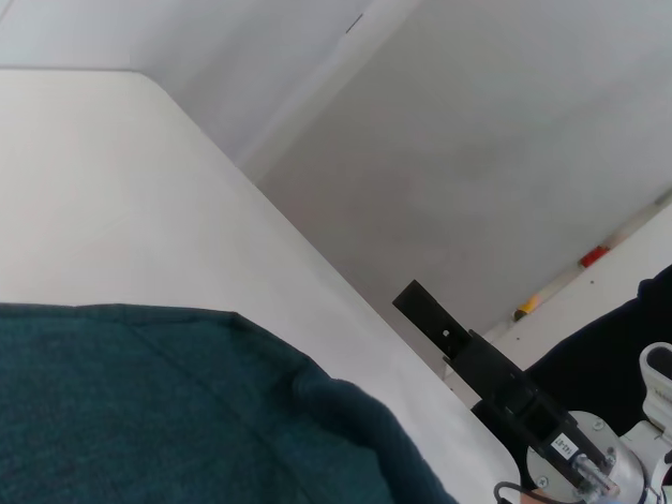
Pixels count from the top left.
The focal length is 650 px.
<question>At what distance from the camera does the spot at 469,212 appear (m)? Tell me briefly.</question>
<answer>Around 1.56 metres.</answer>
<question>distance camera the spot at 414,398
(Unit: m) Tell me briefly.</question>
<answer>The camera is 0.64 metres from the spot at 414,398.</answer>
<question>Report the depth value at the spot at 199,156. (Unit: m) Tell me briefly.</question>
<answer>About 0.65 metres.</answer>
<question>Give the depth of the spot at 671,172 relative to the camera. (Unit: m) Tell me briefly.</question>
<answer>Around 1.52 metres.</answer>
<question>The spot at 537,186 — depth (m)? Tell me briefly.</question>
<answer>Roughly 1.53 metres.</answer>
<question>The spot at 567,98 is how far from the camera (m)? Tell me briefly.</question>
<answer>About 1.44 metres from the camera.</answer>
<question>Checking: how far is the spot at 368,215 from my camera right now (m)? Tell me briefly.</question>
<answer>I'd say 1.60 metres.</answer>
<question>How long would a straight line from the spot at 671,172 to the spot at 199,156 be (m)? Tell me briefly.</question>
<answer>~1.25 metres</answer>
